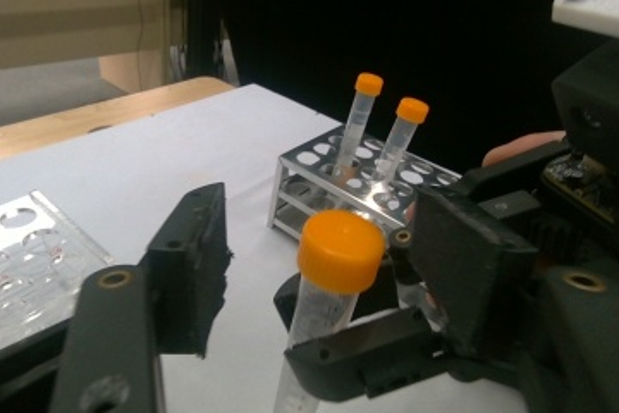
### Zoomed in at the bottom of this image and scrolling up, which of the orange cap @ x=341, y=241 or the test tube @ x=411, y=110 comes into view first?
the orange cap

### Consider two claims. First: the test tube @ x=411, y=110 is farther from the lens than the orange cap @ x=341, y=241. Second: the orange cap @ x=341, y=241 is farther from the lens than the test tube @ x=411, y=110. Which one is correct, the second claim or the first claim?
the first claim

